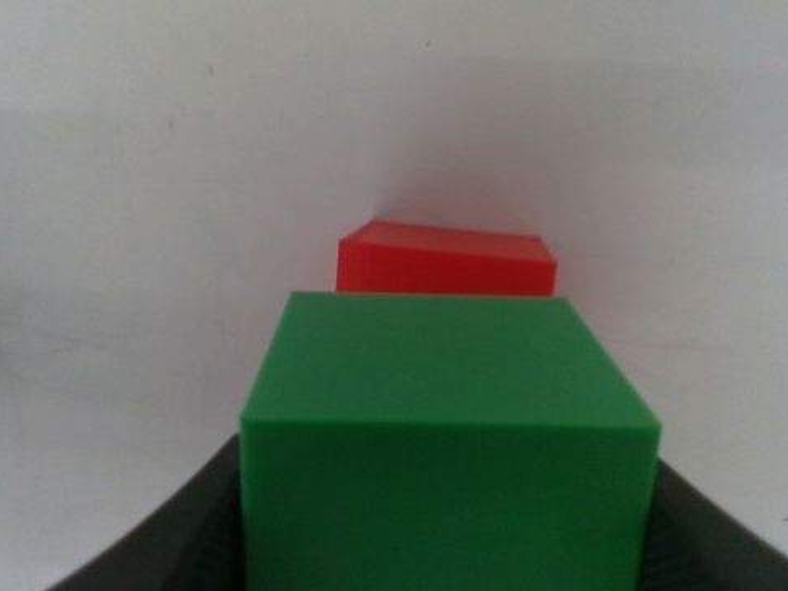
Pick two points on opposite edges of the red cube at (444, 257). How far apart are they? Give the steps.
Real size ≈ 5.1 cm
Opposite edges: (339, 255), (554, 260)
Apparent size = √((554 - 339)² + (260 - 255)²) = 215 px
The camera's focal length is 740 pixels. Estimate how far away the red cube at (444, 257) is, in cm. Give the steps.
Distance from the camera = focal length × real size / apparent size = 740 × 5.1 / 215 = 17.6 cm
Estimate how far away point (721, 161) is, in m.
0.201
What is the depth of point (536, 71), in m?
0.201
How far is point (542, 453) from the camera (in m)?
0.098
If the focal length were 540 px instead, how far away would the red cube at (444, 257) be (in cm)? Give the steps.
Distance from the camera = focal length × real size / apparent size = 540 × 5.1 / 215 = 12.8 cm
